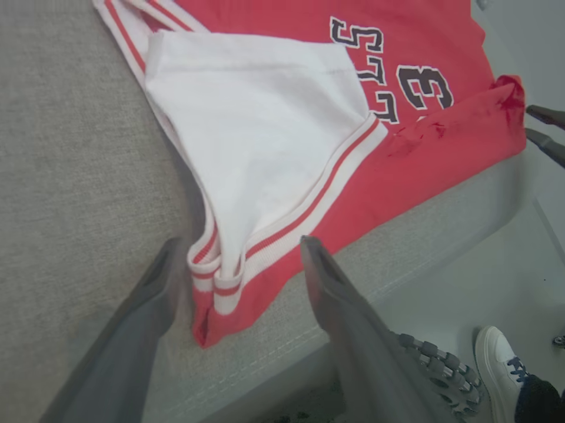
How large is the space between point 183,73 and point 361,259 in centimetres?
14.9

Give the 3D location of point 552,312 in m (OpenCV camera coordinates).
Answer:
(0.900, 0.338, 1.006)

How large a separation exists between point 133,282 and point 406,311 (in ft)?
2.078

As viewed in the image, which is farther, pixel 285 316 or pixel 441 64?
pixel 441 64

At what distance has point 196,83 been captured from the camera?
0.139 metres

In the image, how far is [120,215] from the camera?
0.118 m

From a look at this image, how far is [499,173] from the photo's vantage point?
0.323 metres

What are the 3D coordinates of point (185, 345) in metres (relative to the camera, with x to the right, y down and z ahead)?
(-0.044, 0.061, 0.123)

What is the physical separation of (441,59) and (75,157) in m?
0.320

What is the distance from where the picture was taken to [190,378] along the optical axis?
0.402 feet

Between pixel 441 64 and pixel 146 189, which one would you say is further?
pixel 441 64

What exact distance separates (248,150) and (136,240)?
6.6 centimetres

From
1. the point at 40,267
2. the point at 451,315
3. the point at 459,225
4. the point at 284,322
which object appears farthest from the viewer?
the point at 451,315

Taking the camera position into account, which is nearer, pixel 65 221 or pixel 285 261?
pixel 65 221

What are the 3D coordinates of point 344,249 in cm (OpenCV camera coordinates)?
(3.8, 2.4, 18.4)

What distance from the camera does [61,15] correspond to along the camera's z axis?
12.1 cm

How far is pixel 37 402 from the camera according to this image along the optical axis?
0.294 feet

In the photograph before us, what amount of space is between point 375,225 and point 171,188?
128mm

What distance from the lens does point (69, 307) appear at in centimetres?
10.1

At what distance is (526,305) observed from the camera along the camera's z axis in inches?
36.18

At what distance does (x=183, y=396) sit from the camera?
120 mm

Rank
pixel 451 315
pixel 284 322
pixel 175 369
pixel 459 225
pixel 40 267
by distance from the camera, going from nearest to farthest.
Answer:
pixel 40 267 → pixel 175 369 → pixel 284 322 → pixel 459 225 → pixel 451 315

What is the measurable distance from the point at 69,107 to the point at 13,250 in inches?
2.52
